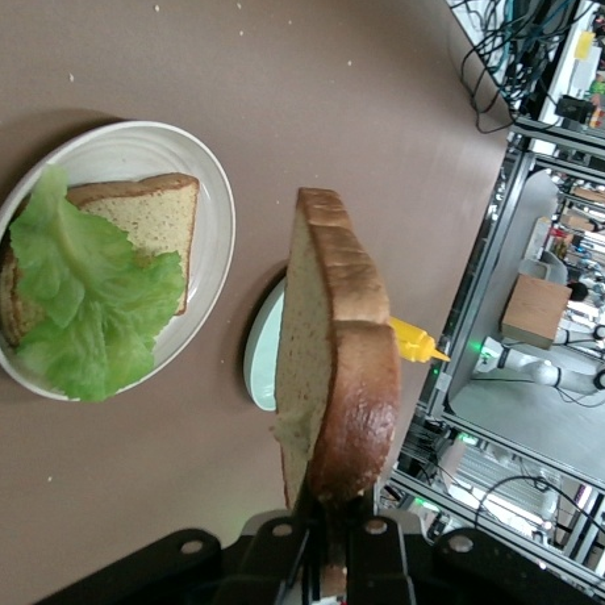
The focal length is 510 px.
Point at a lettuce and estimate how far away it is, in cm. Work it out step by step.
Position in the image: (107, 296)
Opposite edges: (26, 367), (124, 233)
Size in the image = √((124 - 26)² + (367 - 233)²) = 166 px
Physical size ≈ 9.7 cm
Distance = focal length × physical size / size in the image = 510 × 9.7 / 166 = 29.8 cm
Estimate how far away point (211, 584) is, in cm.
10.6
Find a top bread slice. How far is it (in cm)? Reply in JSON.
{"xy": [337, 380], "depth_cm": 12.3}
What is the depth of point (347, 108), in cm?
59.1
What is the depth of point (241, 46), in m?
0.406
